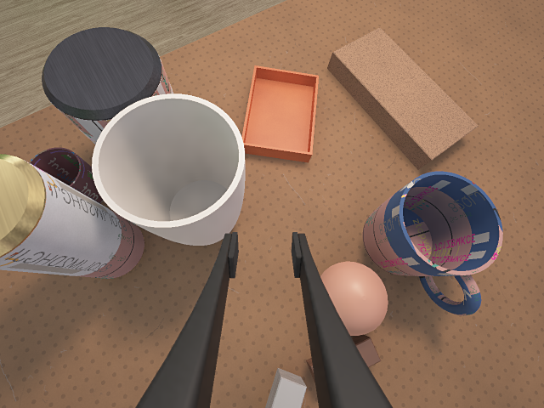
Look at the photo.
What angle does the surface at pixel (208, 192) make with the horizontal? 0°
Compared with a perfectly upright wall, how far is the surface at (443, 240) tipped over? 4°
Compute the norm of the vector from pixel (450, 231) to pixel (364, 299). 114 mm
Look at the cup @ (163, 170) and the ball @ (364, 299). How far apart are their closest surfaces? 83 mm
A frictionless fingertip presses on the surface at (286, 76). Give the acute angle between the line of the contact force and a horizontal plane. 1°
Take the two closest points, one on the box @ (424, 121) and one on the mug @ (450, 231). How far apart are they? 47 mm
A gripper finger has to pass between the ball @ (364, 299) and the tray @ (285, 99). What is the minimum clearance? 108 mm
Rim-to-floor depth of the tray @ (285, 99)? 15 mm
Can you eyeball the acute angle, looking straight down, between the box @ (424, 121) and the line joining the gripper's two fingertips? 55°
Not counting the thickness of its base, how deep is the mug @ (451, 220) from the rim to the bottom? 71 mm
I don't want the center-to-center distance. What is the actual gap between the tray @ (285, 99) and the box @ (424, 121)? 28 mm
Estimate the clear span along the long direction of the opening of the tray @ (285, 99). 94 mm
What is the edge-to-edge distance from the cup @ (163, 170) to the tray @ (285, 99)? 37 mm
